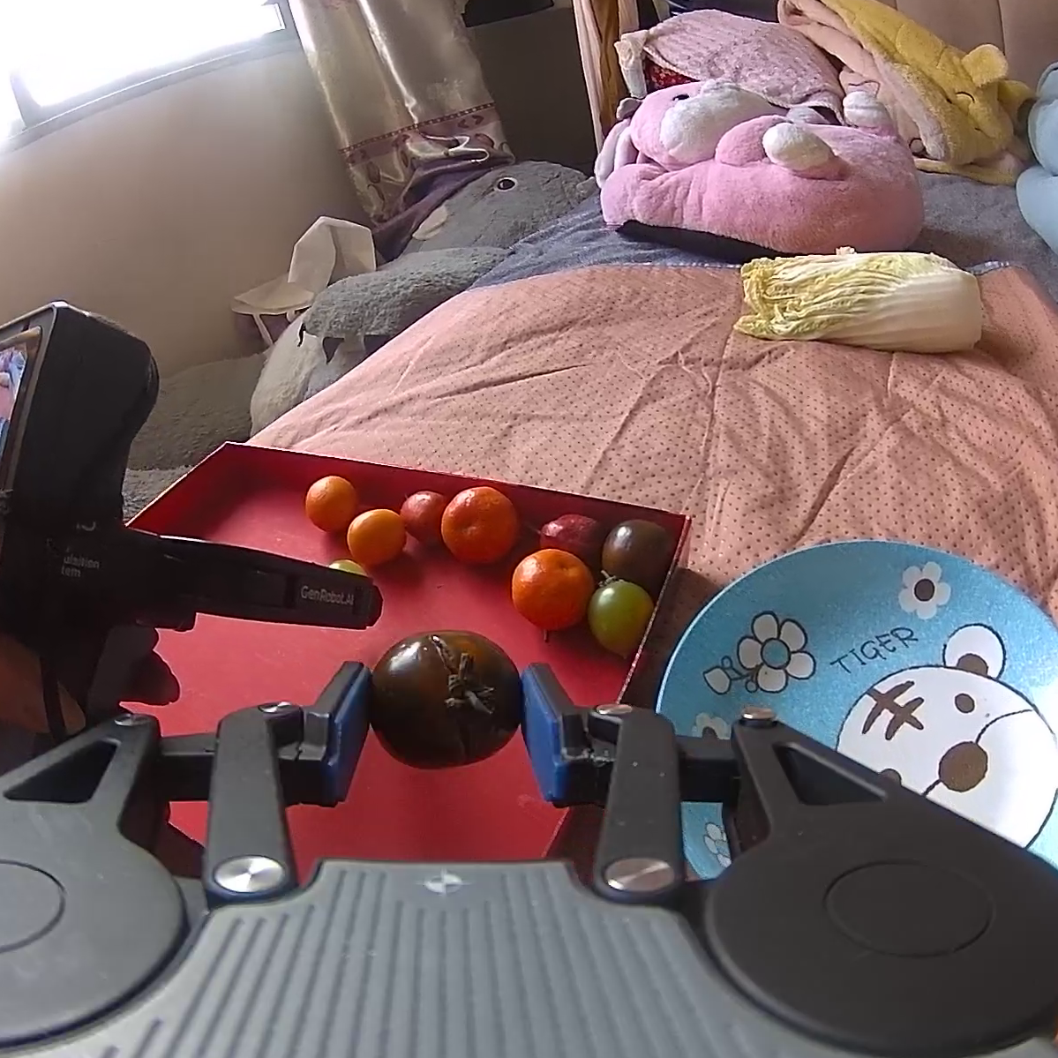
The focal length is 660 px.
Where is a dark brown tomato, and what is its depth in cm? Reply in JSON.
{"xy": [445, 698], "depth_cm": 12.6}
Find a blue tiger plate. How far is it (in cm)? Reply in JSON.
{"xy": [889, 677], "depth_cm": 24.2}
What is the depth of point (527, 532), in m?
0.363
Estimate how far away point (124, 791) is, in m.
0.066
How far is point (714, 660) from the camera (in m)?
0.263
